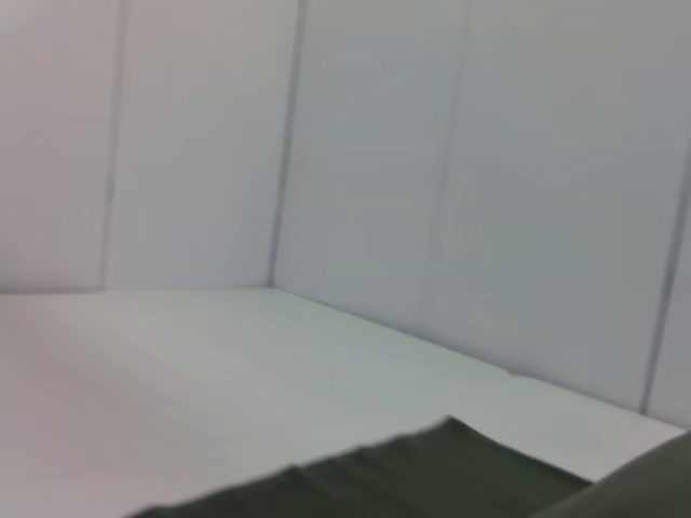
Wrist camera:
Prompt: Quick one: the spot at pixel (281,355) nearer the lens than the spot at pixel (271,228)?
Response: yes

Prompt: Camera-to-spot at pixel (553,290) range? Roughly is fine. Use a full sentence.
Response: The photo places the spot at pixel (553,290) at a depth of 1.00 metres.

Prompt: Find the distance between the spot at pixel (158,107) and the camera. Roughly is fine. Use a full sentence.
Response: The spot at pixel (158,107) lies at roughly 1.14 metres from the camera.

